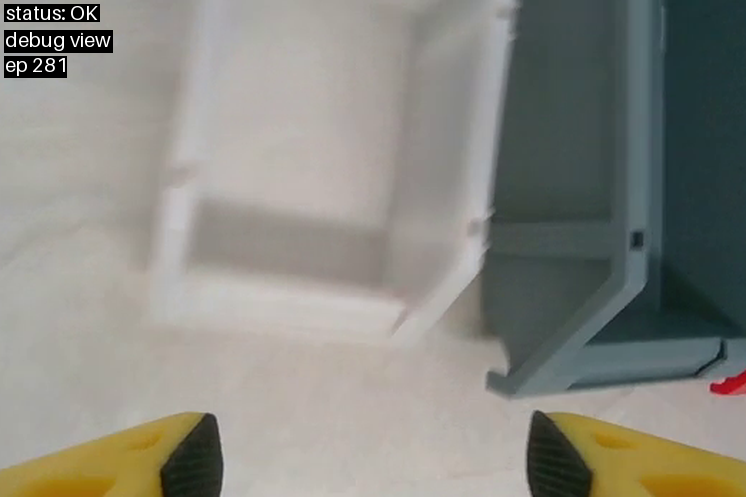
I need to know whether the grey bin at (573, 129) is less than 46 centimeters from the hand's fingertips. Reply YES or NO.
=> YES.
